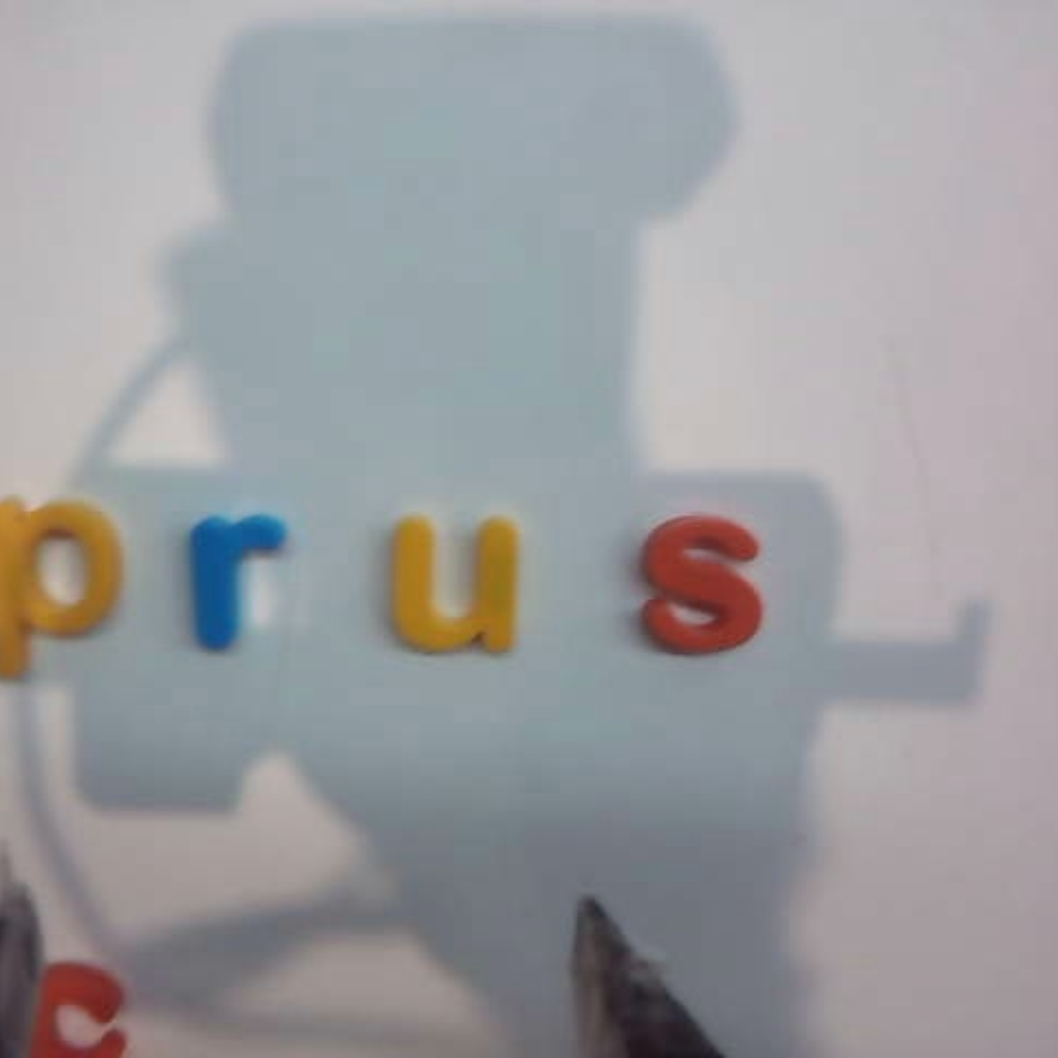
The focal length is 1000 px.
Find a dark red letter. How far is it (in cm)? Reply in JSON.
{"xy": [695, 583], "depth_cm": 17.3}
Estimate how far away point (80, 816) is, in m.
0.19
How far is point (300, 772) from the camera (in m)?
0.19
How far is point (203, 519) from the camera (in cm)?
17.9
